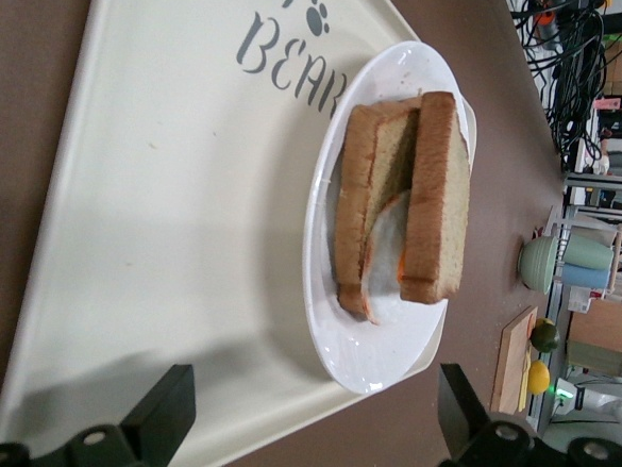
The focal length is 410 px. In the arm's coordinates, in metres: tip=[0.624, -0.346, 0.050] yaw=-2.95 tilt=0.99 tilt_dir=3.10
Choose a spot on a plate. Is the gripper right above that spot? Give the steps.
Plate: at (367, 345)
Where the gripper would land: (223, 331)
Offset right in the picture ≈ 0.108 m
Offset up in the picture ≈ -0.063 m
Picture right, in the arm's axes = (cos(yaw), sin(yaw)) = (cos(-2.95), sin(-2.95)) = (-0.982, -0.190)
Picture up, in the arm's axes = (-sin(yaw), cos(yaw)) = (0.190, -0.982)
Move = offset right × picture right + offset up × picture up = 0.108 × (-0.982, -0.190) + (-0.063) × (0.190, -0.982) = (-0.118, 0.041) m
Goal = tip + move = (0.624, -0.346) + (-0.118, 0.041) = (0.506, -0.305) m
Distance to move = √((-0.118)² + 0.041²) = 0.125 m
Lined up (within 0.02 m)? 0.125 ≥ 0.02, so no
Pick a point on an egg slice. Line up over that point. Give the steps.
Egg slice: at (384, 260)
Where the gripper would land: (223, 331)
Offset right in the picture ≈ 0.101 m
Offset up in the picture ≈ 0.008 m
Picture right, in the arm's axes = (cos(yaw), sin(yaw)) = (cos(-2.95), sin(-2.95)) = (-0.982, -0.190)
Picture up, in the arm's axes = (-sin(yaw), cos(yaw)) = (0.190, -0.982)
Move = offset right × picture right + offset up × picture up = 0.101 × (-0.982, -0.190) + 0.008 × (0.190, -0.982) = (-0.098, -0.027) m
Goal = tip + move = (0.624, -0.346) + (-0.098, -0.027) = (0.526, -0.373) m
Distance to move = √((-0.098)² + (-0.027)²) = 0.102 m
Lined up before the move (within 0.02 m)? 0.102 ≥ 0.02, so no
